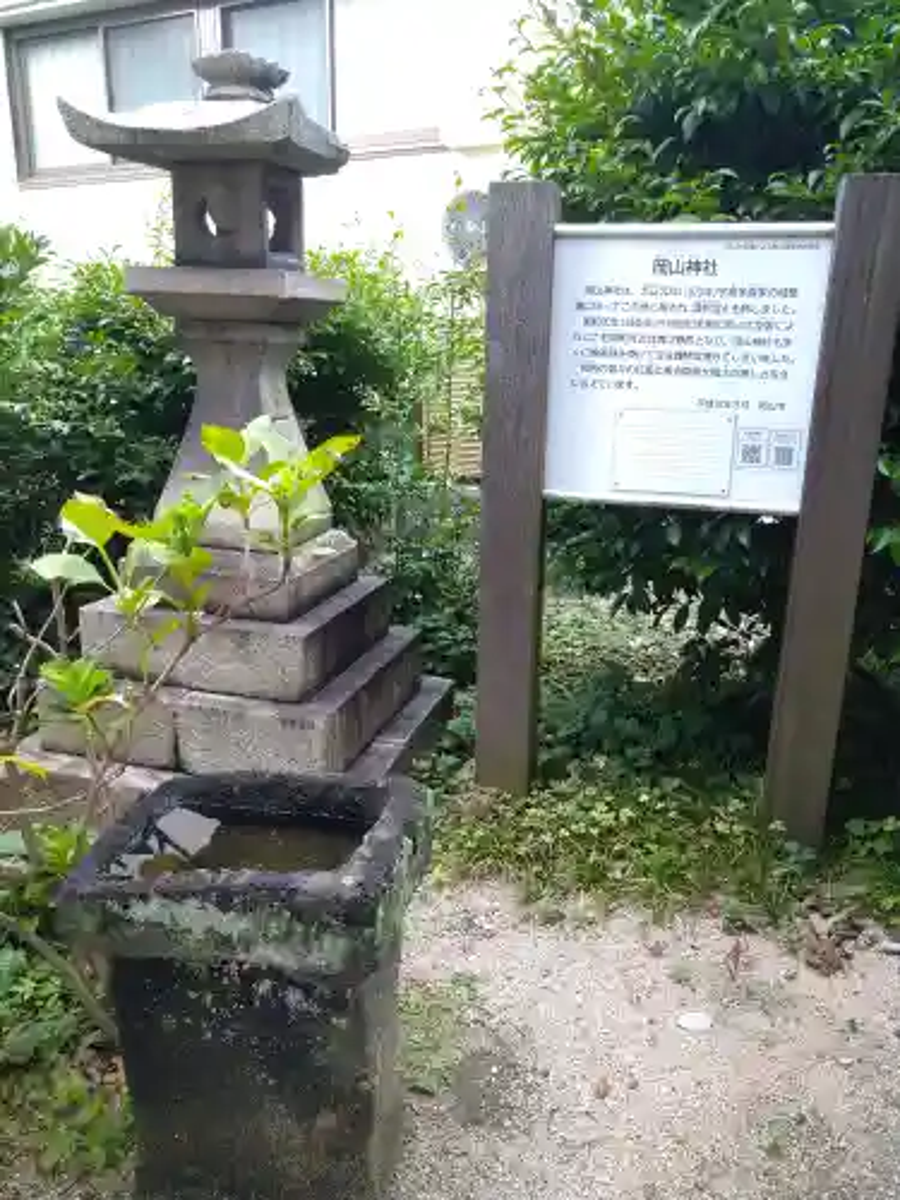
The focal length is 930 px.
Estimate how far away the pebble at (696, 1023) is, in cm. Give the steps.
Edges: (676, 1023), (712, 1021)
Real size ≈ 8.6 cm
Size in pixels = √((712 - 676)² + (1023 - 1021)²) = 36 px
Depth = focal length · real size / size in pixels = 930 · 8.6 / 36 = 222.2 cm
